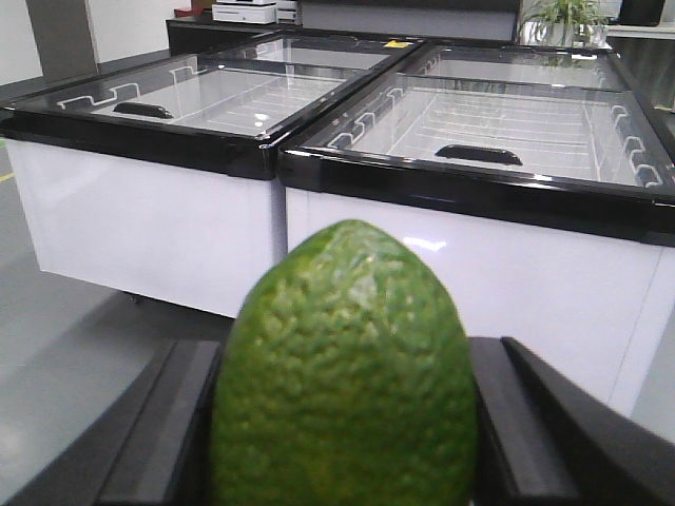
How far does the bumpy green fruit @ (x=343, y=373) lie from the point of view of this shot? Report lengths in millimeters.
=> Close to 90 mm.
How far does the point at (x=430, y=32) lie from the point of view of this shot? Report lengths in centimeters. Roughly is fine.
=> The point at (x=430, y=32) sits about 309 cm away.
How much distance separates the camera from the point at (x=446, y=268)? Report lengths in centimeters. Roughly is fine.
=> Close to 108 cm.
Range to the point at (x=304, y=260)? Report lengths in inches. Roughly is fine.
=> Estimated at 4 in.
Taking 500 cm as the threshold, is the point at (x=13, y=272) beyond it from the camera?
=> no
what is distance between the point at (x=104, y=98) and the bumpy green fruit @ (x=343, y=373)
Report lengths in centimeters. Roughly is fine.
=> My estimate is 177 cm.
